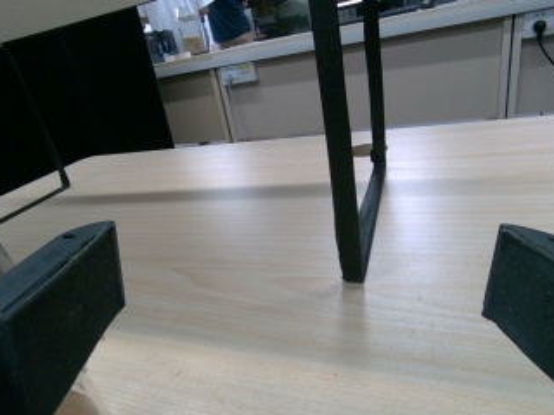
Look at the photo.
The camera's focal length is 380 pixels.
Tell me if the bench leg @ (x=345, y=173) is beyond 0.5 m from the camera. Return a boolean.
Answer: False
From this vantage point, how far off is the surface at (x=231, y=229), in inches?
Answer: 12.9 in.
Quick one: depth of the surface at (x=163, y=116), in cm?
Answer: 154.3 cm.
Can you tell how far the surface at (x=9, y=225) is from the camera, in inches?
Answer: 17.6 in.
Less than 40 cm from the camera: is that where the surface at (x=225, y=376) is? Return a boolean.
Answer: True
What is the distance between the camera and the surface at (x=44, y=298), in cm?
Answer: 6.1 cm.
